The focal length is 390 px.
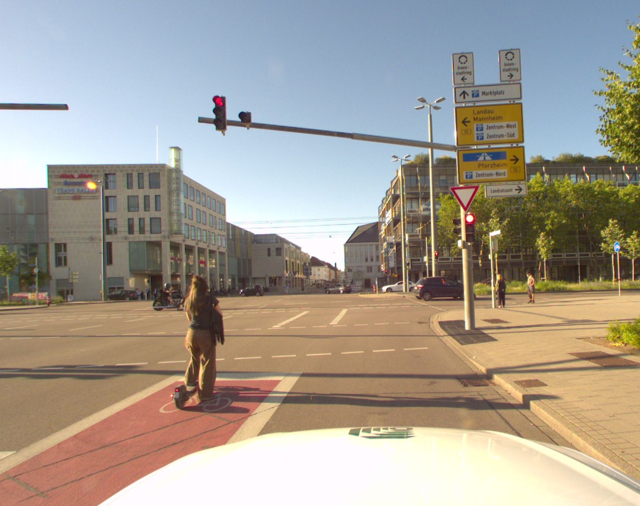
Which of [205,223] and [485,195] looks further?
[205,223]

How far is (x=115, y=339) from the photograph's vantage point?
38.2 ft

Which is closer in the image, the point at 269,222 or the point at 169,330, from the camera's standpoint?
the point at 169,330

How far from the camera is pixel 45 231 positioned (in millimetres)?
67644

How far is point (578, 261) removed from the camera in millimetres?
62274

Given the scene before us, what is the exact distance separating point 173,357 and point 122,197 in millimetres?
65250

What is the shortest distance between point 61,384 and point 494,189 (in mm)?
10398

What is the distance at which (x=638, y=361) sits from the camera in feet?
17.7

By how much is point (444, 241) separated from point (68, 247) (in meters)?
57.7

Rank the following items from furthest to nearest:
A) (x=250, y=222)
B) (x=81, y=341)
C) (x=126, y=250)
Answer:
1. (x=126, y=250)
2. (x=250, y=222)
3. (x=81, y=341)

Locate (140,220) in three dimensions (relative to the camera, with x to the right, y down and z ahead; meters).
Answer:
(-27.16, -4.87, 66.59)

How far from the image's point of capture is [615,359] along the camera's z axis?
568 cm

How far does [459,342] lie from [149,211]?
65262 mm

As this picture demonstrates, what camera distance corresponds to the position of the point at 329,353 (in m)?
7.97

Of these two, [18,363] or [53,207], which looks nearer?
[18,363]

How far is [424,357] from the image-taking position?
7176 mm

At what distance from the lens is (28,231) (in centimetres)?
6775

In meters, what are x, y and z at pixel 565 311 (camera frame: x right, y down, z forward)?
(9.35, 2.16, 13.63)

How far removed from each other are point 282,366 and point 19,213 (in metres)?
76.0

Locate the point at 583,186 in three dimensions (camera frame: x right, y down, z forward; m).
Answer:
(38.20, -9.58, 52.54)

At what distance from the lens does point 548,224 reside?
5191cm

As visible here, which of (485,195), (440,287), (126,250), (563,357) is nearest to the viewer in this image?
(563,357)

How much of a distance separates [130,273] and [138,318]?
170 ft
